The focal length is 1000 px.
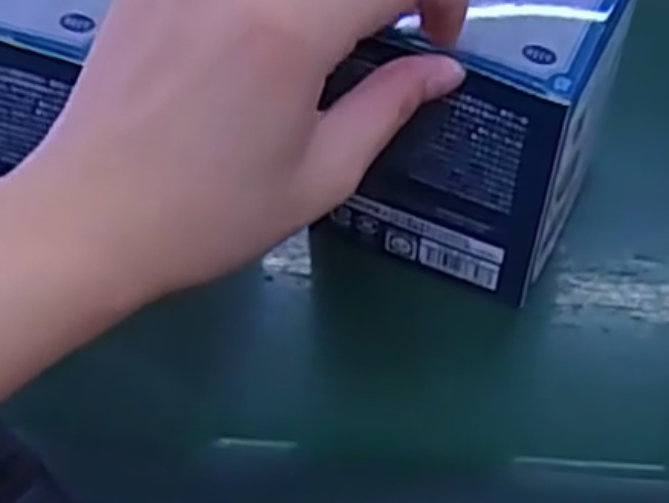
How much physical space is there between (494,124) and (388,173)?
44mm

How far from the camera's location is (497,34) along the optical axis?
0.915 feet

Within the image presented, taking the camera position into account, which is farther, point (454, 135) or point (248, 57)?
point (454, 135)

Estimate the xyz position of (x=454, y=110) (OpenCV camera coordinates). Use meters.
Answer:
(0.034, -0.040, 0.287)

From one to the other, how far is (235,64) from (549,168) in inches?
4.27

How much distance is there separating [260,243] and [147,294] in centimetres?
2.9

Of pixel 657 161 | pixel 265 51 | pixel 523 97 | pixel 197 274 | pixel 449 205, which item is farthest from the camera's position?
pixel 657 161

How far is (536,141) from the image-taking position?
0.280 m

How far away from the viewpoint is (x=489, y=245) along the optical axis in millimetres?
320

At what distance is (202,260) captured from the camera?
0.238 m

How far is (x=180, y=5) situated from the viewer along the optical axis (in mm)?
229

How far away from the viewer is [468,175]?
0.988 feet

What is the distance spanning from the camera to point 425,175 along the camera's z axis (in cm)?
31.0

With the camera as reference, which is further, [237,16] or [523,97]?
[523,97]

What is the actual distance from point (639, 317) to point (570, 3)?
109 millimetres

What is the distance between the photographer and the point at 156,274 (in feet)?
0.766

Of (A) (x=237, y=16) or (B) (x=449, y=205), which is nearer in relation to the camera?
(A) (x=237, y=16)

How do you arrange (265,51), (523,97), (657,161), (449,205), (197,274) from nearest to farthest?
(265,51)
(197,274)
(523,97)
(449,205)
(657,161)

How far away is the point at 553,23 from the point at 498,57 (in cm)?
1.9

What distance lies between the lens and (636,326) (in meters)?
0.329

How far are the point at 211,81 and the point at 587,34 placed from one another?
0.112 meters

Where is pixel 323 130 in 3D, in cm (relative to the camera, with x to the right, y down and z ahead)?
(-0.3, -2.9, 24.7)

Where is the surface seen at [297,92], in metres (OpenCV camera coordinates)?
(-0.008, -0.035, 0.223)
